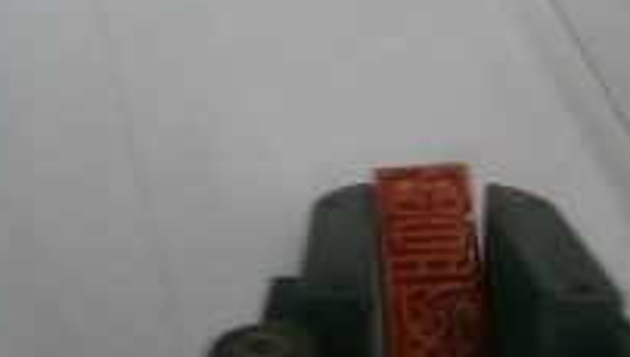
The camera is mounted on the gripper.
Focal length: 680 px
Distance of the point at (463, 315) from the lens?
Answer: The distance from the camera to the point at (463, 315) comes out to 0.089 m.
Which one is more distant from the lens: the point at (94, 141) or the red stamp?
Answer: Ranking the point at (94, 141) and the red stamp by depth, the farther comes out as the point at (94, 141).
